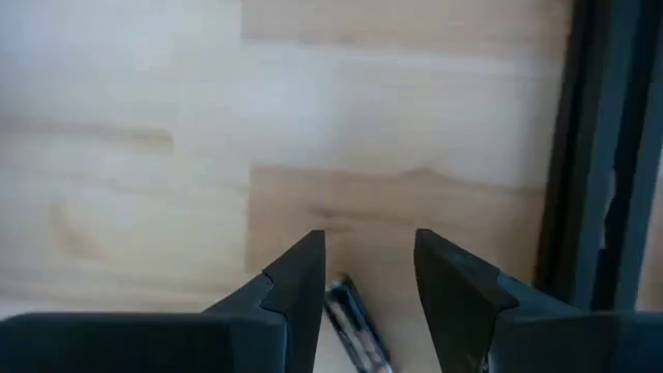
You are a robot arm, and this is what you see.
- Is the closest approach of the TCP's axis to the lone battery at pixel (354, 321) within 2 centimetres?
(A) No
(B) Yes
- A
